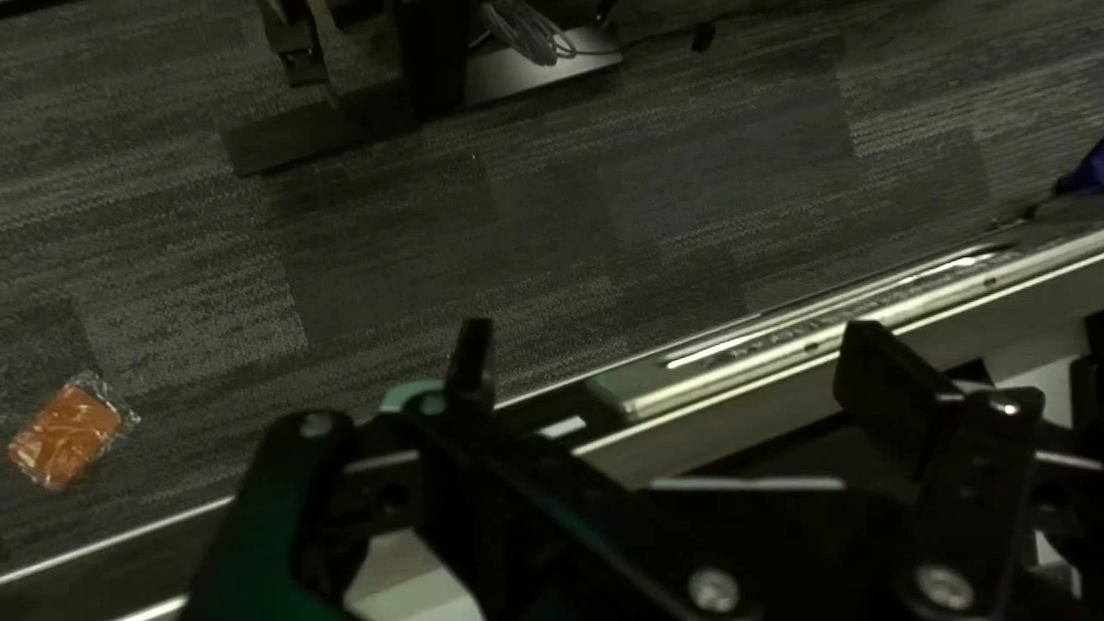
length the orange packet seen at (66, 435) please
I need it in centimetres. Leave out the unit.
19.1
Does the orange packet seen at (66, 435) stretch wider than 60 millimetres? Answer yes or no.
yes
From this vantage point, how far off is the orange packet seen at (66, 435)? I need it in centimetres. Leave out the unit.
106.2
